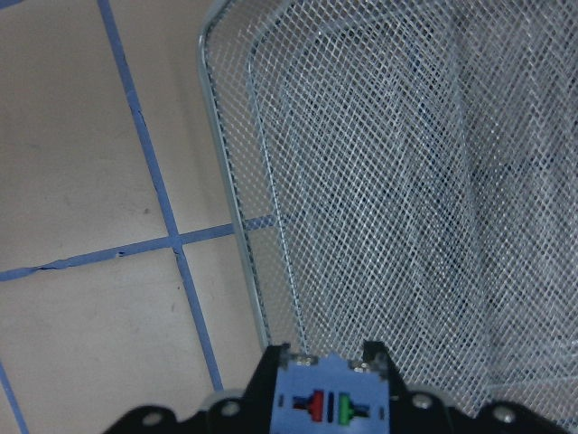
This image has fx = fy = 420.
Is point 564,275 at less than 45 centimetres from the camera?
Yes.
Quick one: point 483,250 nearer the lens than point 115,388?
Yes.
What's the z-distance of point 126,330 from the camera, in cm? Digits only.
42.2
Depth estimate for point 393,212, please. Use cm. Digits only.
34.9
What's the camera depth reading for point 79,14, in cm? Digits only.
35.9
How far does point 200,271 lie from the point of view of this shot, in cm? Digits only.
39.7
If you stretched a string from point 79,14 straight to point 115,388, how long would it be, in cm? Digits only.
36.3
